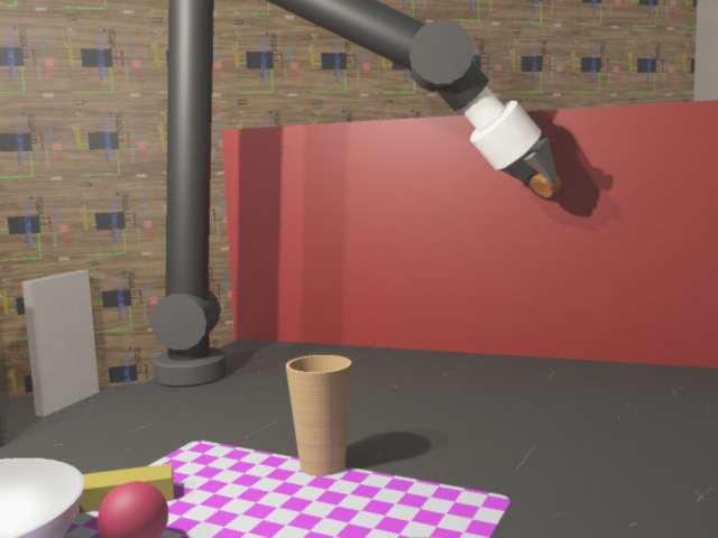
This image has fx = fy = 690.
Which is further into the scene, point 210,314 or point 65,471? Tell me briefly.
It's point 210,314.

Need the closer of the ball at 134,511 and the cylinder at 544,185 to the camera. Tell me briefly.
The closer one is the ball.

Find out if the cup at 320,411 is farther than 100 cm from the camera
No.

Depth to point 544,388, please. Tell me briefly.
Looks like 96.2 cm.

